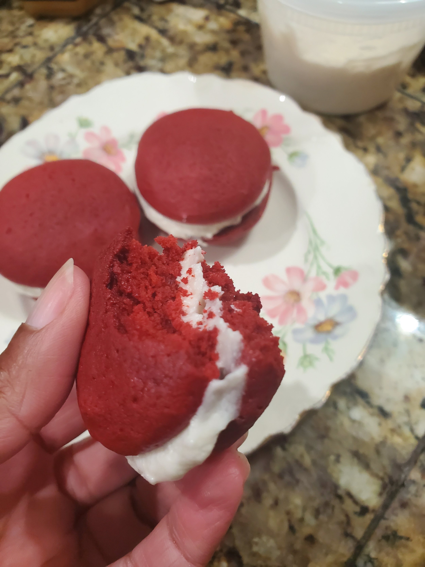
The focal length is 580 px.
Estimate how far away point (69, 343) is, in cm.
14.6
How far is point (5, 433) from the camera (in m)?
0.145
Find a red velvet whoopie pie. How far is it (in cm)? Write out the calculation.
Pixel: (171, 357)
Edge pixels: (158, 238), (187, 469)
Apparent span = √((187 - 158)² + (469 - 238)²) = 233 px
Actual span ≈ 5.2 cm
Distance from the camera = focal length × actual span / apparent span = 580 × 5.2 / 233 = 12.9 cm
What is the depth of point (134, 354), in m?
0.126
